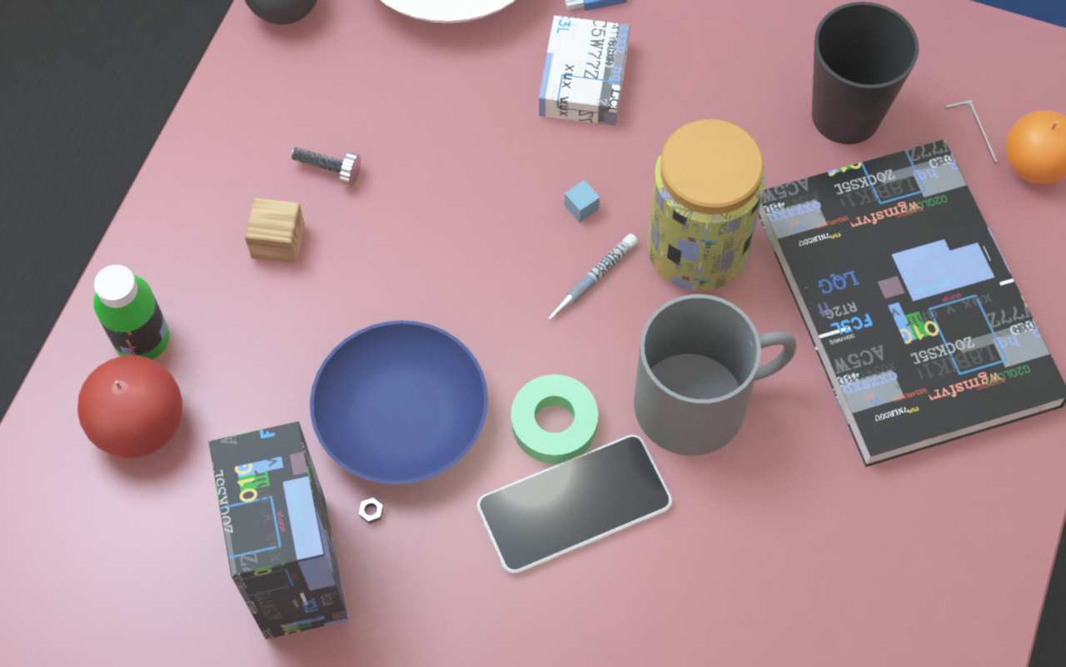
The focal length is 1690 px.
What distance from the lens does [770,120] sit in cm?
146.4

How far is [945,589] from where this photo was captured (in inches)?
50.42

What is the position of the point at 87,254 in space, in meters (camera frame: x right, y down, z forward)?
(-0.646, -0.114, 2.457)

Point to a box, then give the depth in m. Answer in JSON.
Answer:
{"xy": [584, 70], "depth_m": 1.452}

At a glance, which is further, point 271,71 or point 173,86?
point 173,86

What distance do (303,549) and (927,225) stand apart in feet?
1.936

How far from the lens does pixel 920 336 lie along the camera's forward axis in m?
1.347

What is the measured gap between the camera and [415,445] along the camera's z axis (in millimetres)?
1330

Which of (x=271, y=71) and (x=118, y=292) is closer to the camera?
(x=118, y=292)

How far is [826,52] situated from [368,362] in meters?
0.463

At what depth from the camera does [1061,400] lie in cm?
133.4

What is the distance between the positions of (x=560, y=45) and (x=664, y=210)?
0.769ft

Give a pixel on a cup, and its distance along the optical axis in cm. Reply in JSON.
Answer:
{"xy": [860, 58], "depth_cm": 144.1}

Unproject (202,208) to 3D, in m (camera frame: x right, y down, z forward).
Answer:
(-0.279, -0.106, 1.429)

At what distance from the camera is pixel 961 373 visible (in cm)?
133.3

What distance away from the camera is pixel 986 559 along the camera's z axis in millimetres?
1291

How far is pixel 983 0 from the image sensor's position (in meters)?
1.934

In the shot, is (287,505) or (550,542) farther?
(550,542)

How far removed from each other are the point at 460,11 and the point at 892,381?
0.506 meters
